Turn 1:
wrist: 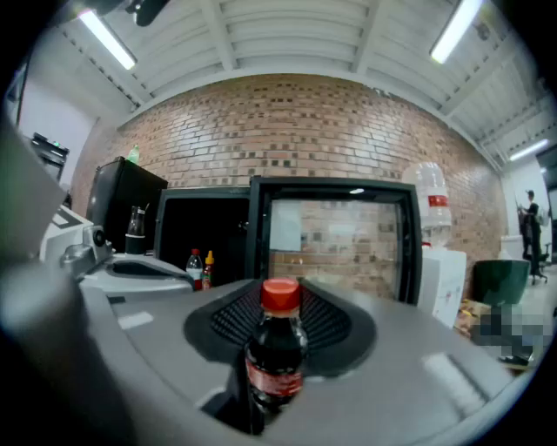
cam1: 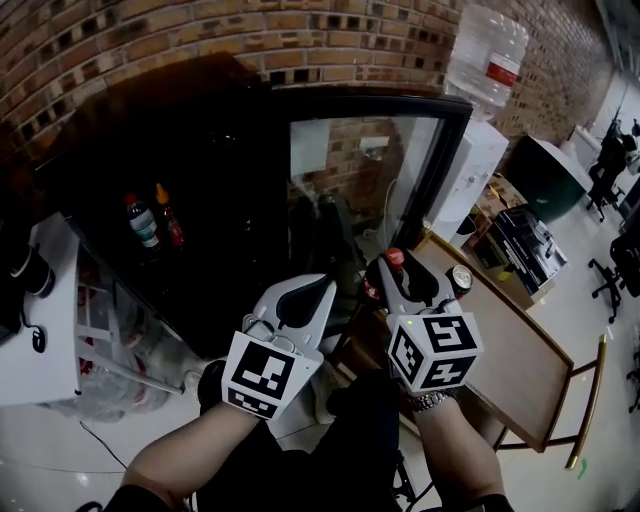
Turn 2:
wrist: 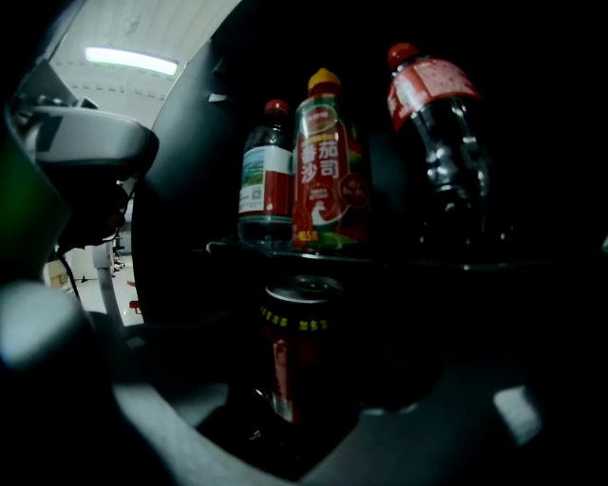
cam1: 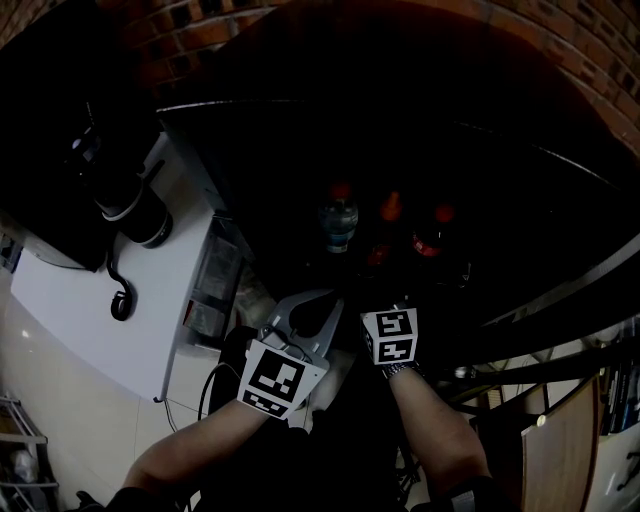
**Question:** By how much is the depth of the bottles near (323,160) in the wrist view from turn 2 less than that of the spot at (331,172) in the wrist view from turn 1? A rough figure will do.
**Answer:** 660mm

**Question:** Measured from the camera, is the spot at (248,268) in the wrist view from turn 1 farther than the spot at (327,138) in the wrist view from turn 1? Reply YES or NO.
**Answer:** NO

